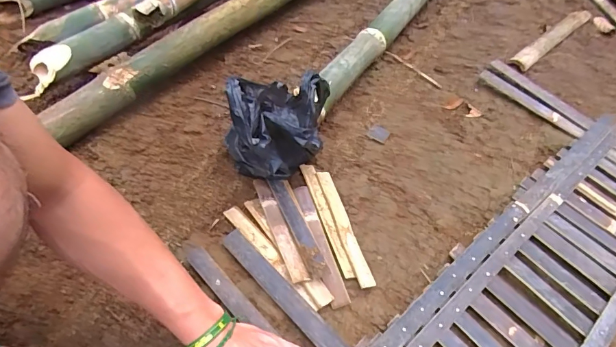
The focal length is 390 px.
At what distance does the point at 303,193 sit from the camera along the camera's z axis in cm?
65.5

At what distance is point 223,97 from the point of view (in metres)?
0.79

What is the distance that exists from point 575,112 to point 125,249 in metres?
0.88

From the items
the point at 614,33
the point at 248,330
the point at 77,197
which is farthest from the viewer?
the point at 614,33

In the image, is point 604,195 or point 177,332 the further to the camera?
point 604,195

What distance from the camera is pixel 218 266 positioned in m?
0.57

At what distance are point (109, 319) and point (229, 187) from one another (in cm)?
26.0

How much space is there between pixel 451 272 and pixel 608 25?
96.0 cm

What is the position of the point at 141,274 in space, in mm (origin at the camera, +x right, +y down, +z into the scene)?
(-172, 105, 409)

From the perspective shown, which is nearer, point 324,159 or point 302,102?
point 302,102

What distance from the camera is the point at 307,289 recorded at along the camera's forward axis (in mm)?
550

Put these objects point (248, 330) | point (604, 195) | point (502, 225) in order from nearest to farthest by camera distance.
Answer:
point (248, 330)
point (502, 225)
point (604, 195)

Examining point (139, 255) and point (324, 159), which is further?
point (324, 159)

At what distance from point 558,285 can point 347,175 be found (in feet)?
1.19

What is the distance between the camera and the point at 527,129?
807 mm

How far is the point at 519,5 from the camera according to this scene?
43.97 inches

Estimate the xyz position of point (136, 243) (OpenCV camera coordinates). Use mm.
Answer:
(-178, 72, 411)

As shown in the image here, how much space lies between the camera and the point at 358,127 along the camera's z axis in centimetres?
76.9

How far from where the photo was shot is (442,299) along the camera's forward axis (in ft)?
1.79

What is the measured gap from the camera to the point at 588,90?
2.941 ft

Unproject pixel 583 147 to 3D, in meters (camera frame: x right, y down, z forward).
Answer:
(0.529, -0.051, 0.751)

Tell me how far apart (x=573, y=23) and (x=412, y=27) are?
0.46m

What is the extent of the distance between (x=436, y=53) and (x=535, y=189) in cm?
42.8
